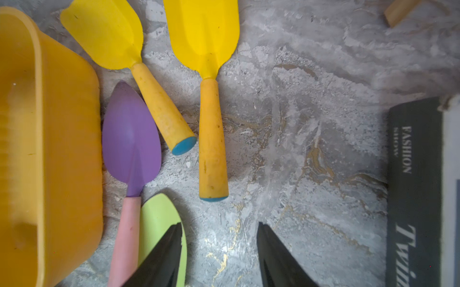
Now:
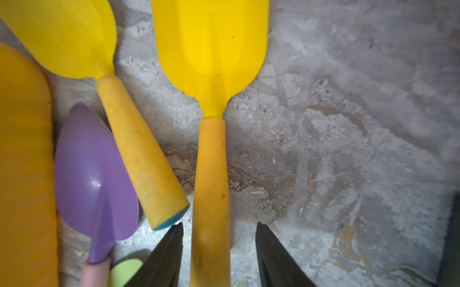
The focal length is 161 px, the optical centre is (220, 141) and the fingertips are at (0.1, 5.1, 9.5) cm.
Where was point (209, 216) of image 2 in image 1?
[209, 139]
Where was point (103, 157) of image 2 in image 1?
[136, 117]
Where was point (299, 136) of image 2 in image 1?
[271, 87]
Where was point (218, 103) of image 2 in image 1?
[212, 70]
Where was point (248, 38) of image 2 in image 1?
[229, 26]
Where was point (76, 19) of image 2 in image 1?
[117, 31]
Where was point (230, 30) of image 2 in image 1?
[216, 23]
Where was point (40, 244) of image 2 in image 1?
[93, 185]
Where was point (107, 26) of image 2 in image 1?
[136, 34]
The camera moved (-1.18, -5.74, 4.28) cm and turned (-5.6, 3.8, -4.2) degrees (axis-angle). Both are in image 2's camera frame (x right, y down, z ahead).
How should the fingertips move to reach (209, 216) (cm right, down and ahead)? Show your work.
Match in image 1: (209, 139)
Lens distortion: small
With the camera's turn undone = (209, 139) rotated by (5.6, -3.8, 4.2) degrees = (199, 122)
Disparity in y = 122 - 216 = -94 px
Pixels from centre = 122 - 141 = -19 px
Depth = (focal length * move down - pixels from centre * move ahead) / disparity = (161 * (-5.74) - (-19) * 4.28) / (-94) = (-924.14 - (-81.32)) / (-94) = -842.82 / (-94) = 9.0 cm
Right of the camera ~ -0.6 cm
Down from the camera ~ 3.9 cm
Offset = (right, down, depth) - fingertips = (-0.6, 3.9, 9.0) - (0.1, 5.1, 9.5) = (-0.7, -1.2, -0.5) cm
Would closing now pinch that exact spot? maybe
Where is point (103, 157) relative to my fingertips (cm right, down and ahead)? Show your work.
Match in image 1: (136, 117)
Lens distortion: small
With the camera's turn undone = (136, 117) rotated by (5.6, -3.8, 4.2) degrees = (123, 92)
Disparity in y = 92 - 157 = -65 px
Pixels from centre = 92 - 141 = -49 px
Depth = (focal length * move down - pixels from centre * move ahead) / disparity = (161 * (-5.74) - (-49) * 4.28) / (-65) = (-924.14 - (-209.72)) / (-65) = -714.42 / (-65) = 11.0 cm
Right of the camera = (x - centre x) * depth / focal length = (103 - 220) * 11.0 / 161 = -8.0 cm
Down from the camera = (y - centre y) * depth / focal length = (157 - 141) * 11.0 / 161 = 1.1 cm
Offset = (right, down, depth) - fingertips = (-8.0, 1.1, 11.0) - (0.1, 5.1, 9.5) = (-8.1, -4.0, 1.5) cm
Would closing now pinch that exact spot? no
